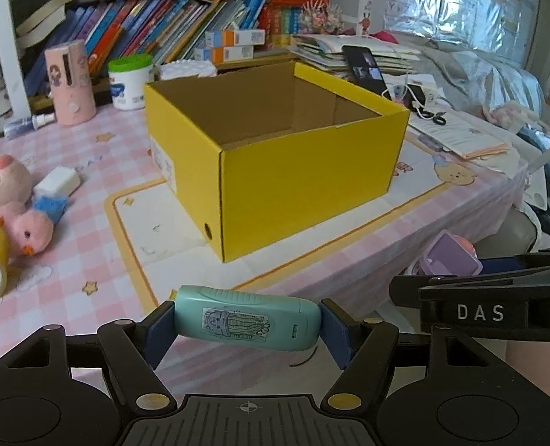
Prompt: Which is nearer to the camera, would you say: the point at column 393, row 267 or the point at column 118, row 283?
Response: point at column 118, row 283

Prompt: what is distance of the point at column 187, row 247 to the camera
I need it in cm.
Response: 31.4

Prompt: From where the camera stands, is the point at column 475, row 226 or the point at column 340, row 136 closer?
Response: point at column 340, row 136

